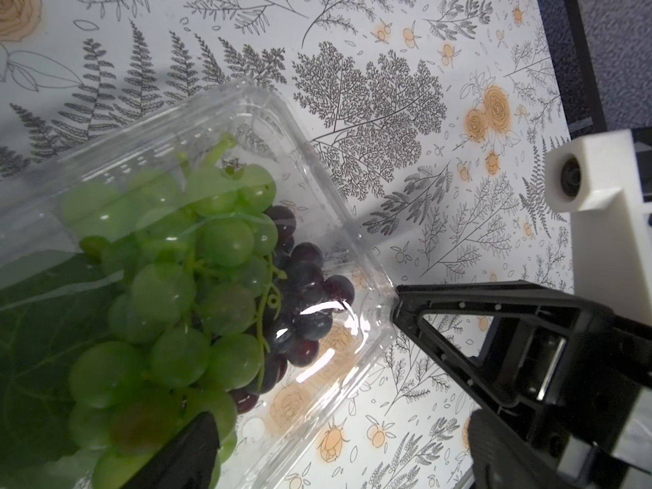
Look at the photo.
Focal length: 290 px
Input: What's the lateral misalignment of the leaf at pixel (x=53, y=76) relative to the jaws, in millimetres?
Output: 134 millimetres left.
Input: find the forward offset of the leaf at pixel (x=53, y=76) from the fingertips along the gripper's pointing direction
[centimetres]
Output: 10 centimetres.
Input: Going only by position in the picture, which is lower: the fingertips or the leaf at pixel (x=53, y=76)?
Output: The fingertips.
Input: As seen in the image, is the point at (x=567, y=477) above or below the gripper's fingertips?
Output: Below.
